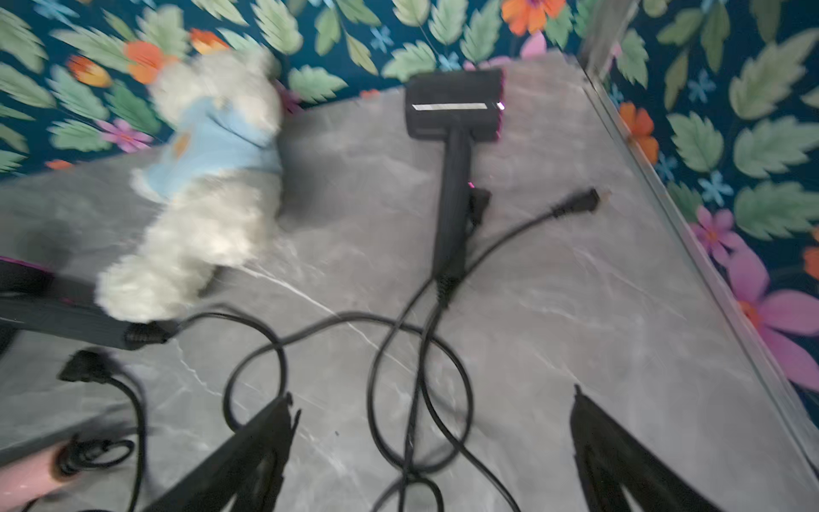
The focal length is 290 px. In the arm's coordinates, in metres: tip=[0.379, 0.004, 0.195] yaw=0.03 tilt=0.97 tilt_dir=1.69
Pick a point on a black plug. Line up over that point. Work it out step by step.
Black plug: pixel (86, 367)
Spot straight below the gripper: (449, 415)
Error right in the image: about -0.367 m
Error up in the image: about 0.037 m
Image right, in the arm's axes = (cos(yaw), sin(yaw)) = (cos(0.03), sin(0.03)) = (1.000, 0.030)
Image up, in the arm's axes = (-sin(yaw), cos(yaw)) = (-0.030, 1.000)
Move = error right * image right + error up * image up = -0.367 * (1.000, 0.030) + 0.037 * (-0.030, 1.000) = (-0.368, 0.026) m
Target = tip + move = (0.379, 0.004) + (-0.368, 0.026) = (0.011, 0.030) m
Length of the move = sqrt((-0.368)^2 + 0.026^2) = 0.369 m
Lined up already (within 0.02 m)? 0.369 >= 0.02, so no
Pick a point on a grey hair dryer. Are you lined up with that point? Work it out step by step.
Grey hair dryer: pixel (453, 103)
Spot straight below the gripper: (449, 415)
Error right in the image: about 0.018 m
Error up in the image: about 0.278 m
Image right, in the arm's axes = (cos(yaw), sin(yaw)) = (cos(0.03), sin(0.03)) = (1.000, 0.030)
Image up, in the arm's axes = (-sin(yaw), cos(yaw)) = (-0.030, 1.000)
Move = error right * image right + error up * image up = 0.018 * (1.000, 0.030) + 0.278 * (-0.030, 1.000) = (0.010, 0.279) m
Target = tip + move = (0.379, 0.004) + (0.010, 0.279) = (0.389, 0.283) m
Length of the move = sqrt(0.010^2 + 0.279^2) = 0.279 m
Lined up (within 0.02 m)? 0.279 >= 0.02, so no
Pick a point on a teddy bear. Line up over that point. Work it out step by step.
Teddy bear: pixel (214, 178)
Spot straight below the gripper: (449, 415)
Error right in the image: about -0.208 m
Error up in the image: about 0.179 m
Image right, in the arm's axes = (cos(yaw), sin(yaw)) = (cos(0.03), sin(0.03)) = (1.000, 0.030)
Image up, in the arm's axes = (-sin(yaw), cos(yaw)) = (-0.030, 1.000)
Move = error right * image right + error up * image up = -0.208 * (1.000, 0.030) + 0.179 * (-0.030, 1.000) = (-0.213, 0.173) m
Target = tip + move = (0.379, 0.004) + (-0.213, 0.173) = (0.166, 0.177) m
Length of the move = sqrt((-0.213)^2 + 0.173^2) = 0.274 m
Lined up already (within 0.02 m)? 0.274 >= 0.02, so no
